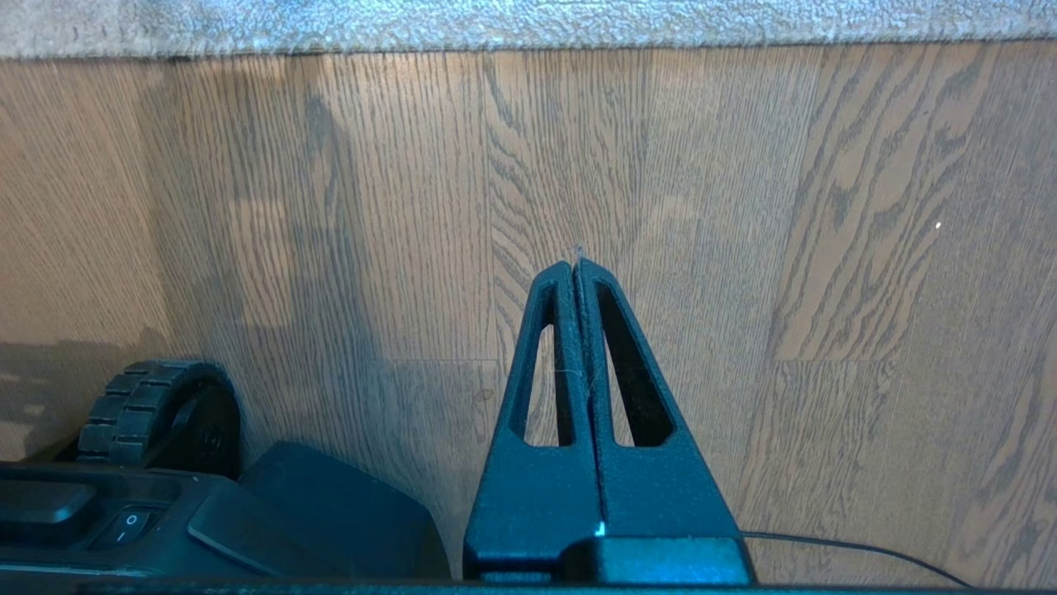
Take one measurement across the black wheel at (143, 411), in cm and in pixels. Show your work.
Real size ≈ 12.5 cm
Opposite edges: (92, 407), (238, 419)
Apparent size = √((238 − 92)² + (419 − 407)²) = 146 px
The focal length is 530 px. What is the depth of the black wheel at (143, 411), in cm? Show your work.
Distance = focal length × real size ÷ apparent size = 530 × 12.5 ÷ 146 = 45.4 cm
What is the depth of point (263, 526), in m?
0.360
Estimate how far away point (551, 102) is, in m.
0.407
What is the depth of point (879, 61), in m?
0.385
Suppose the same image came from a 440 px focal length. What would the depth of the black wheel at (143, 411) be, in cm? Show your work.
Distance = focal length × real size ÷ apparent size = 440 × 12.5 ÷ 146 = 37.7 cm
